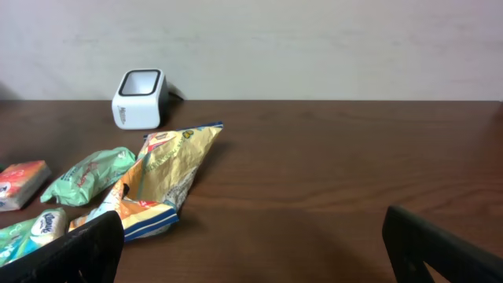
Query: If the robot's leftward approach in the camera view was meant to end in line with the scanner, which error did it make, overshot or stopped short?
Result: stopped short
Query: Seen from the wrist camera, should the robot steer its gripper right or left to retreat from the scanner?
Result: right
